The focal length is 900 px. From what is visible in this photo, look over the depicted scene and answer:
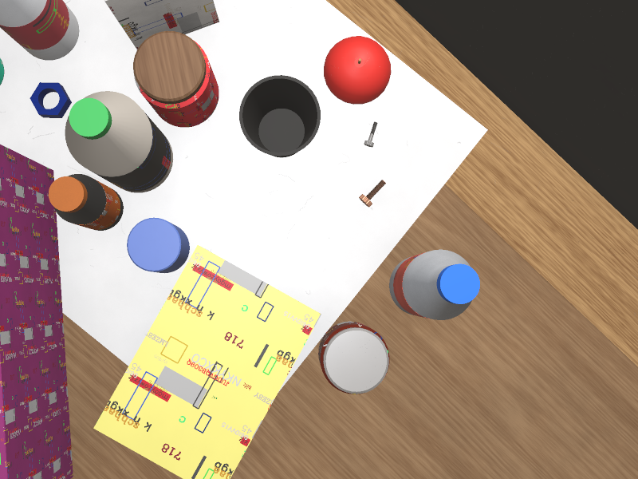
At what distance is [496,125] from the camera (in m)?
1.738

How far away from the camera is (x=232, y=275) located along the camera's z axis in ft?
2.902

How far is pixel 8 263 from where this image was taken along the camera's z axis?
738 millimetres

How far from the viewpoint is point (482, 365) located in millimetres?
903

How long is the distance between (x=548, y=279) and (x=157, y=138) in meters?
1.098

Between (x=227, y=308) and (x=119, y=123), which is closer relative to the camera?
(x=119, y=123)

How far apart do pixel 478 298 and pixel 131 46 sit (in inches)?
17.00

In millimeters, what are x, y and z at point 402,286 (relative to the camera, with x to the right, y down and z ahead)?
(73, 41, 790)

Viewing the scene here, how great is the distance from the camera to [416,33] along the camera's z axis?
1744mm

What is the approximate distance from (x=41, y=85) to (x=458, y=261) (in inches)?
17.65

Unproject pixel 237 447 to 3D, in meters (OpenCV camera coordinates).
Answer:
(-0.079, 0.201, 0.875)

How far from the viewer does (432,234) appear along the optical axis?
2.982 feet

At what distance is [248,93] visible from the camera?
0.826 meters

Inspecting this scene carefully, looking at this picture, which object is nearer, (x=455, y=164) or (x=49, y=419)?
(x=49, y=419)

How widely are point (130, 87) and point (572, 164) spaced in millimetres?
1052

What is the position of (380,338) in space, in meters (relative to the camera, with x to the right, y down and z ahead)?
(0.056, 0.090, 0.815)

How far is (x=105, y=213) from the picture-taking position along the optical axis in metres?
0.834

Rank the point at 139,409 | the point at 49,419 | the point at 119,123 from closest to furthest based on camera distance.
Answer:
the point at 119,123 < the point at 49,419 < the point at 139,409

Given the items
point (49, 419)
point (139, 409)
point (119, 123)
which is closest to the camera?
point (119, 123)

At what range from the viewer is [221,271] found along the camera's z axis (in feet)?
2.902

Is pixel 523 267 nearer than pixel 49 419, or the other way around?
pixel 49 419

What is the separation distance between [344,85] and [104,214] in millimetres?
256

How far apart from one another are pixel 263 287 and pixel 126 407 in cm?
17.6
